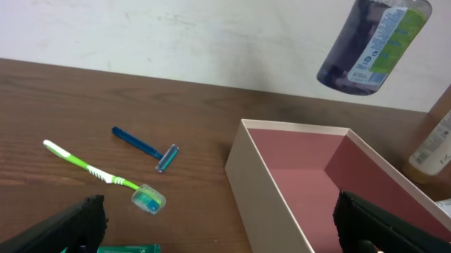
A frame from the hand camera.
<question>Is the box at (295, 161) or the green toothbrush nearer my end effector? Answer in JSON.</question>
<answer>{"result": "green toothbrush"}</answer>
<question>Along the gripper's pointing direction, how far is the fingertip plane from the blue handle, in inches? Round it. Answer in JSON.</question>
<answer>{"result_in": 9}</answer>
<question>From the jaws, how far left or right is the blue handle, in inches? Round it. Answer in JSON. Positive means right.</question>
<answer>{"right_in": -4}</answer>
